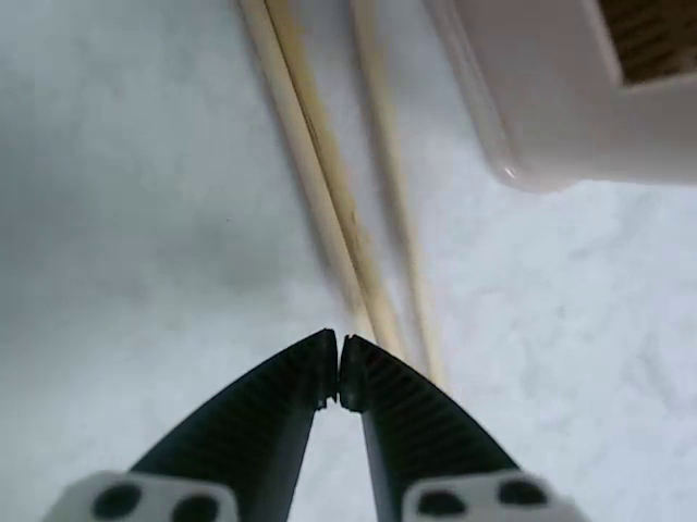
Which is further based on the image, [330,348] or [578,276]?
[578,276]

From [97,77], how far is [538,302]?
0.171 meters

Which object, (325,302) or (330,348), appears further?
(325,302)

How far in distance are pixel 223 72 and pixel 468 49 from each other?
0.080 meters

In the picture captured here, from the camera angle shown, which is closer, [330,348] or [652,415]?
[330,348]

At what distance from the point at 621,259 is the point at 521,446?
86 millimetres

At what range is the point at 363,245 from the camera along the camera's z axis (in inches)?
6.71

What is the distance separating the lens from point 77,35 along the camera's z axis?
14.7 centimetres

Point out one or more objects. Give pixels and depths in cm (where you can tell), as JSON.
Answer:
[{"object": "tabletop", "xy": [132, 163], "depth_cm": 15.7}, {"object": "chopsticks", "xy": [328, 175], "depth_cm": 16.3}, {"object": "basket", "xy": [545, 98]}]

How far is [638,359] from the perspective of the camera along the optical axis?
0.204 meters

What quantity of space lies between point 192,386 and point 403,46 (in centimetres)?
13.8

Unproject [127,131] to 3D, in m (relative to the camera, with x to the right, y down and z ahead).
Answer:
(-0.073, -0.041, 0.155)

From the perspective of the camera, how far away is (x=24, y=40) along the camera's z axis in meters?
0.145

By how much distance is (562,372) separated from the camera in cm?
19.9

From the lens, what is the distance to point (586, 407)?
0.205m

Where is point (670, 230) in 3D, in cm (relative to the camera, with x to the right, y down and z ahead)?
(12.3, -1.2, 19.4)

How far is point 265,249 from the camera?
169 mm

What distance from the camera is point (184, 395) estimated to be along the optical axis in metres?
0.173
